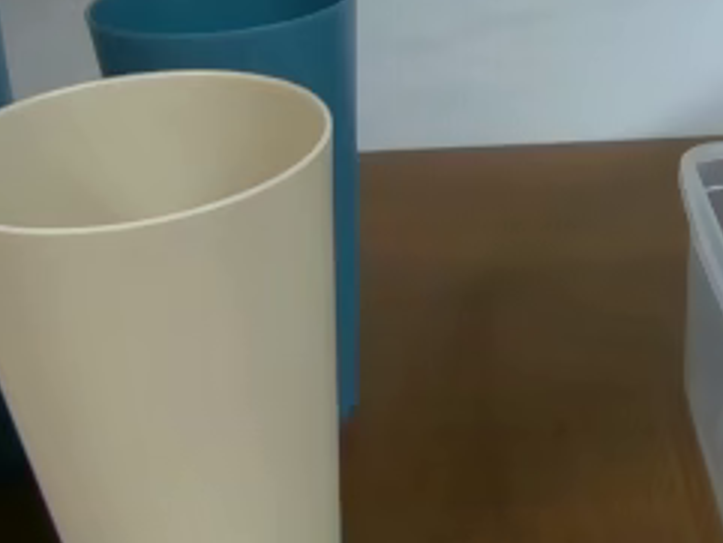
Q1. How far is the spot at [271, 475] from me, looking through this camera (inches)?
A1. 8.9 in

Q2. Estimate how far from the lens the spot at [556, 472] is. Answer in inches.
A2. 14.2 in

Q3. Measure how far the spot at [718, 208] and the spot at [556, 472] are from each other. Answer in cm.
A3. 11.4 cm

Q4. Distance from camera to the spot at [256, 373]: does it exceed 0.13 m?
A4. Yes

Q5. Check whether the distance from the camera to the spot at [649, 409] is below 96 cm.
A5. Yes

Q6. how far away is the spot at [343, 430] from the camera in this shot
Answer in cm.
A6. 38.9 cm

